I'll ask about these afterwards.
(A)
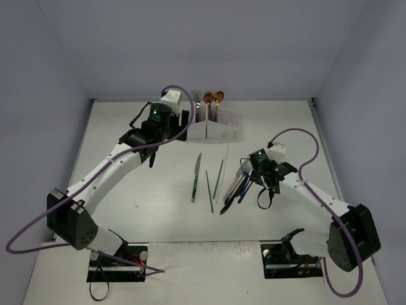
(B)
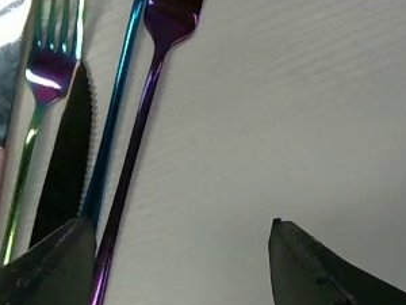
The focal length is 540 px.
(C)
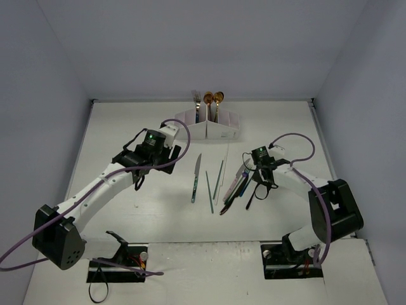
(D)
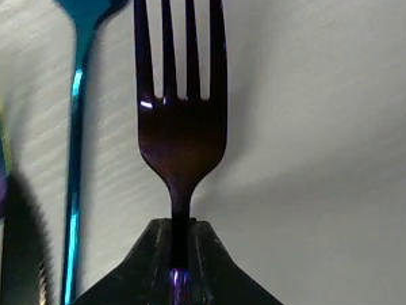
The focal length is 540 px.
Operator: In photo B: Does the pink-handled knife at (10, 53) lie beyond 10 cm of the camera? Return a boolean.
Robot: True
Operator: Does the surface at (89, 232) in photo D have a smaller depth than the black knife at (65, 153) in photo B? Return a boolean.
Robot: True
